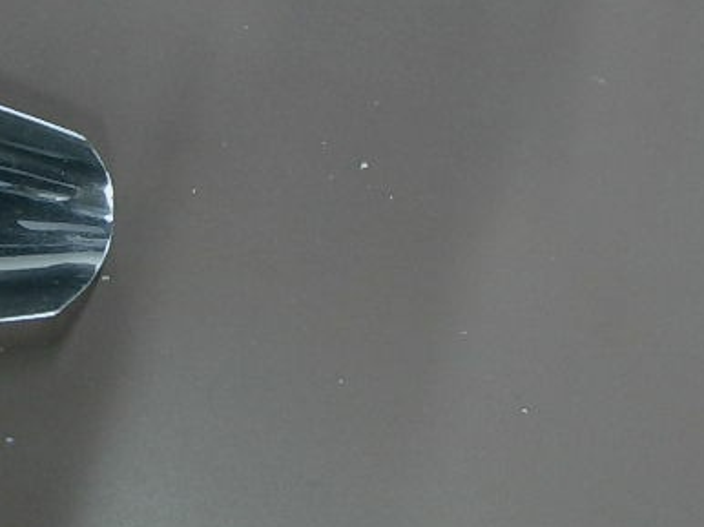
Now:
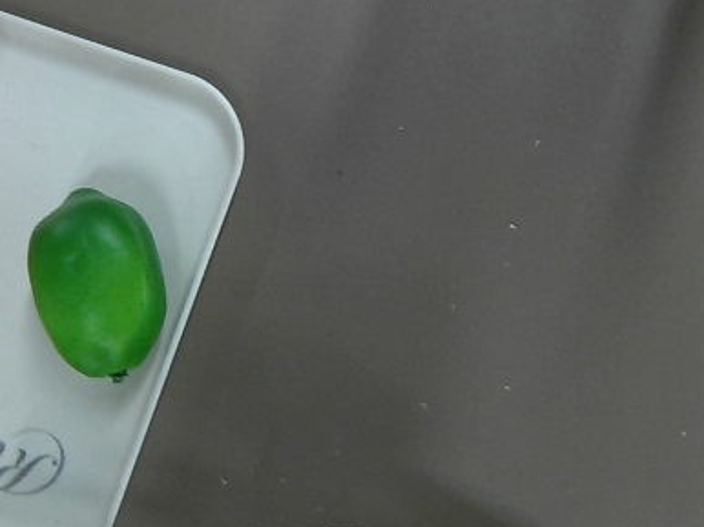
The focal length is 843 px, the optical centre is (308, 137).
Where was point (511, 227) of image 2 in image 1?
out of view
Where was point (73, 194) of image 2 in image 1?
out of view
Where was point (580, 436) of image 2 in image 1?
[106, 0]
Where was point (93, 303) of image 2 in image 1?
out of view
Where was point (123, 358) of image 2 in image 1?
out of view
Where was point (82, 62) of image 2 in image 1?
out of view
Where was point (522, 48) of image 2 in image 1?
out of view
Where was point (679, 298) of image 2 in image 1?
out of view
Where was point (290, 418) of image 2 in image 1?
out of view
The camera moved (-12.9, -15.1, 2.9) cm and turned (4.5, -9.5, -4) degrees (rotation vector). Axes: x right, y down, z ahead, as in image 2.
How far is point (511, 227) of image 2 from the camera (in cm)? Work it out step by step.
Same point in image 1: out of view, so can't triangulate
Depth by eye: about 35.0 cm
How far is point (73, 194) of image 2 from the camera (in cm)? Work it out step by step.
Same point in image 1: out of view, so can't triangulate
Depth by eye: about 33.6 cm
